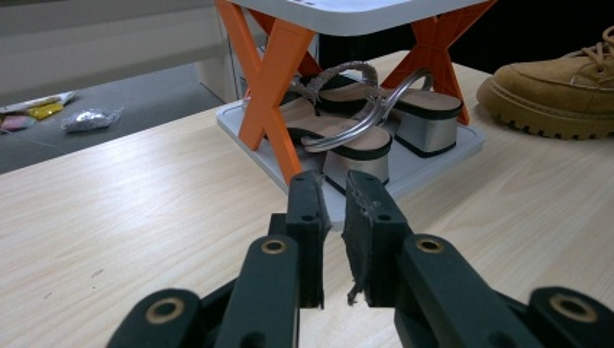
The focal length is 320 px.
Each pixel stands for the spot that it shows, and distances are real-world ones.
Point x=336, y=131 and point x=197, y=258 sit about 160 mm from each other.
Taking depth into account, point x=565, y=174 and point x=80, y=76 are 1560 mm apart.
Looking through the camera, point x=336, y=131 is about 287 mm away.
